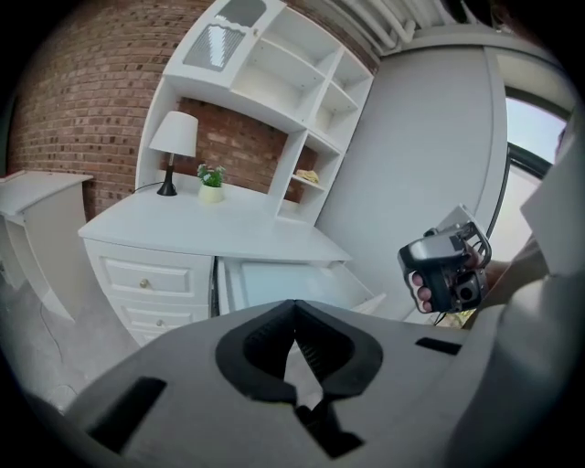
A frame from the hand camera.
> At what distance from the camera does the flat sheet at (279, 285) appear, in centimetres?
Roughly 40 cm.
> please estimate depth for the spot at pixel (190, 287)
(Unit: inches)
Roughly 13 in.
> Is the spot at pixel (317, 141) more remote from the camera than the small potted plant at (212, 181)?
Yes.
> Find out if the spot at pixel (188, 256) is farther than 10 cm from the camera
Yes.
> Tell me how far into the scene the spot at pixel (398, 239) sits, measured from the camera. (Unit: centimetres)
Roughly 72 cm.
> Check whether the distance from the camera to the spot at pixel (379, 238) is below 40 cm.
No.
